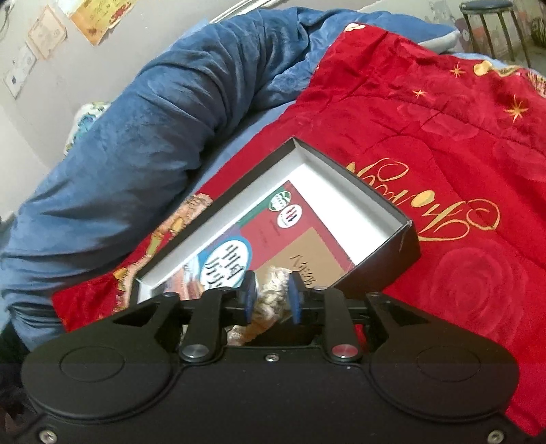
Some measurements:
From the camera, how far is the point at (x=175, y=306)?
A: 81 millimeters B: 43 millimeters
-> A
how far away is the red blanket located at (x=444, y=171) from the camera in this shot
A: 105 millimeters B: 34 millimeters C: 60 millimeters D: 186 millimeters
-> D
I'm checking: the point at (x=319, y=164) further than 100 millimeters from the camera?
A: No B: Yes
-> B
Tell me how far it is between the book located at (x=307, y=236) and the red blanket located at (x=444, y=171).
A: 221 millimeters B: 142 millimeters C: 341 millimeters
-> B
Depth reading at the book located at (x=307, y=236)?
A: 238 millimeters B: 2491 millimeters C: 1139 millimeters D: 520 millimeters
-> A
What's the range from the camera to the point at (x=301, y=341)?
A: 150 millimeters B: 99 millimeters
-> A
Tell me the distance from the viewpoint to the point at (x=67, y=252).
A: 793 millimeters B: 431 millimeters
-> B
